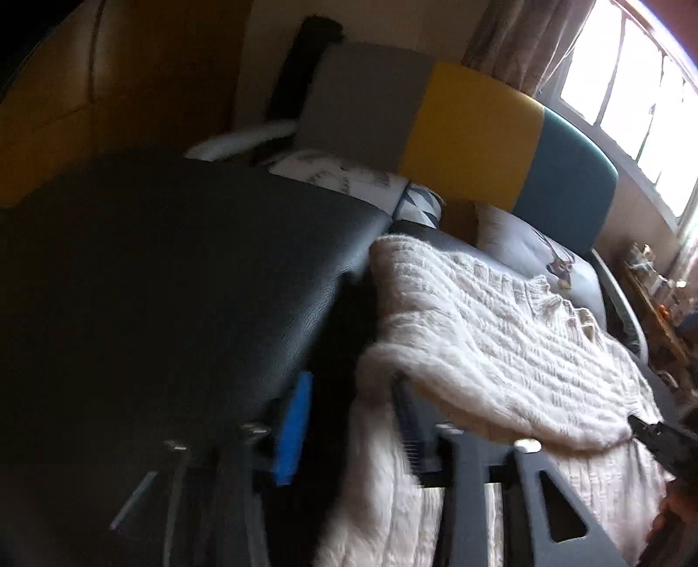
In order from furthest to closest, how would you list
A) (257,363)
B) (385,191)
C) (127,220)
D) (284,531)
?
1. (385,191)
2. (127,220)
3. (257,363)
4. (284,531)

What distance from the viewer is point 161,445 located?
0.350 ft

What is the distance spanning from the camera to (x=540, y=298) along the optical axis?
23.5cm

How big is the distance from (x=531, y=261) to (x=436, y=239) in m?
0.429

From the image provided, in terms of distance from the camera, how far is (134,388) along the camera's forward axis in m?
0.122

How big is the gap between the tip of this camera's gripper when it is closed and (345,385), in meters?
0.034

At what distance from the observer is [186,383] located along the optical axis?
13.6cm

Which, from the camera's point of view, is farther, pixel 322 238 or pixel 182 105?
pixel 182 105

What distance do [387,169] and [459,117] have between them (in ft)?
0.932

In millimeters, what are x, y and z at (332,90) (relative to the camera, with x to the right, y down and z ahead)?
(-50, -688, 651)

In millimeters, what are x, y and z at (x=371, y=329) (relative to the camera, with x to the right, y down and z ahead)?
(17, 16, 196)

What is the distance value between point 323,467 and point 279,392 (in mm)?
50

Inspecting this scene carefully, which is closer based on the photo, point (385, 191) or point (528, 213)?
point (385, 191)

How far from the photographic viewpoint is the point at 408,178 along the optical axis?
2.428 ft

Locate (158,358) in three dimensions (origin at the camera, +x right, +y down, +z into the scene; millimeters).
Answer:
(-123, 33, 141)

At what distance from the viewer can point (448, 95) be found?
56.7 cm

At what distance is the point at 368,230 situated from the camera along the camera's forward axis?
291 mm

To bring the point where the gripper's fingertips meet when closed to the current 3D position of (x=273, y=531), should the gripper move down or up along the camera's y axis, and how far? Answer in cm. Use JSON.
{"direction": "down", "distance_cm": 7.5}

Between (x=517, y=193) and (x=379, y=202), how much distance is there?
47.5 centimetres

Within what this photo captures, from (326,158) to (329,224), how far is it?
1.548 feet

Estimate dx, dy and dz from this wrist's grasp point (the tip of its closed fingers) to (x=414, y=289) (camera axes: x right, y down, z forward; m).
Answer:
(0.037, -0.044, 0.015)

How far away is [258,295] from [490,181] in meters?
0.776

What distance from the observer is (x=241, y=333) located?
17.0cm

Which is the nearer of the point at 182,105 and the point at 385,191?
the point at 385,191

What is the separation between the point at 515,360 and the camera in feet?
0.513

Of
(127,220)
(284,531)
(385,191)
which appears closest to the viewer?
(284,531)

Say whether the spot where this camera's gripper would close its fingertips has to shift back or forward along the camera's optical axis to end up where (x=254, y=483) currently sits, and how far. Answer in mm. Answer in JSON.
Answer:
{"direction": "back", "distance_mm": 74}
